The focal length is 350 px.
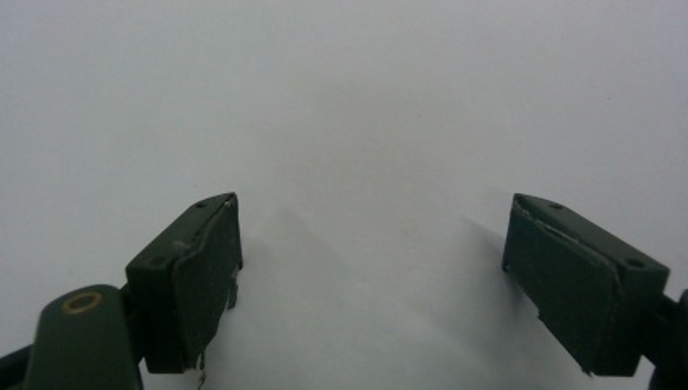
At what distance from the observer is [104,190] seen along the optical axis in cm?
11.9

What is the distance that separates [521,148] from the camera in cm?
13.1

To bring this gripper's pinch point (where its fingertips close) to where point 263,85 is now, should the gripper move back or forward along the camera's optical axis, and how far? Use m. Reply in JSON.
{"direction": "forward", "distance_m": 0.030}

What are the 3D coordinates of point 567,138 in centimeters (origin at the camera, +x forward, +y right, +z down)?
(13.4, 8.5, -2.1)

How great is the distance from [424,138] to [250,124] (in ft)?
0.215

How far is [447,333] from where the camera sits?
0.100 metres

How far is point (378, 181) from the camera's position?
12.3 cm

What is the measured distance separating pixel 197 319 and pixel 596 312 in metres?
0.074

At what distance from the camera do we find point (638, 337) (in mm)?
62

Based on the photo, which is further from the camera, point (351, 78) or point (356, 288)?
point (351, 78)

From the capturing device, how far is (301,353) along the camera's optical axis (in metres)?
0.097

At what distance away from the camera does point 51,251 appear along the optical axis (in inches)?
4.29

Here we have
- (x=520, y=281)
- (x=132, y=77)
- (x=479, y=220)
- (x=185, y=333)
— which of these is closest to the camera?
(x=185, y=333)

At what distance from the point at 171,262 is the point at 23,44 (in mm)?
160

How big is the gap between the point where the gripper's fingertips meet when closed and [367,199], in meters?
0.009

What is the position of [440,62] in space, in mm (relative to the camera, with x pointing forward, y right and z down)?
(152, 42, -57)

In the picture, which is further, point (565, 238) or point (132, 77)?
point (132, 77)

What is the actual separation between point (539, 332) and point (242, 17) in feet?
0.566

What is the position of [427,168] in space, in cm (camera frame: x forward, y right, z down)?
(12.6, 3.0, -0.9)

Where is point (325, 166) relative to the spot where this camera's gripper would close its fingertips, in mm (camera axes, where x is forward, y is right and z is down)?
(13, -15, -16)

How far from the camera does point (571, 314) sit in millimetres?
69

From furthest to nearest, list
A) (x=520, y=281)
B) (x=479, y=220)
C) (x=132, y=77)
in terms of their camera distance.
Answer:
1. (x=132, y=77)
2. (x=479, y=220)
3. (x=520, y=281)

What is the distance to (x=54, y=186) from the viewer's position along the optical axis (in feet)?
0.391

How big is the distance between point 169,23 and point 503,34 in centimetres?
15.4

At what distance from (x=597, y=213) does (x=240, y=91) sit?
0.138 m

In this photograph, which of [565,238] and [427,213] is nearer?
[565,238]

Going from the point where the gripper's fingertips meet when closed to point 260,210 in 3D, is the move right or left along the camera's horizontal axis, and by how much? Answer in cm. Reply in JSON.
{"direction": "left", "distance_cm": 3.6}
